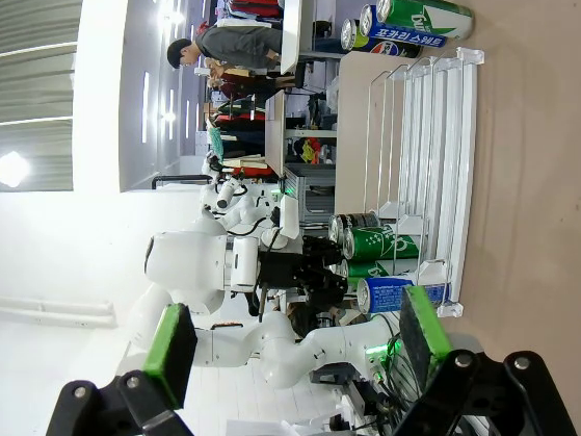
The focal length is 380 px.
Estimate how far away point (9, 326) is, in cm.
331.1
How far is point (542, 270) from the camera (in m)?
0.361
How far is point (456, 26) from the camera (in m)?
0.459
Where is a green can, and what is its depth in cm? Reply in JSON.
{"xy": [366, 244], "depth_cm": 57.3}
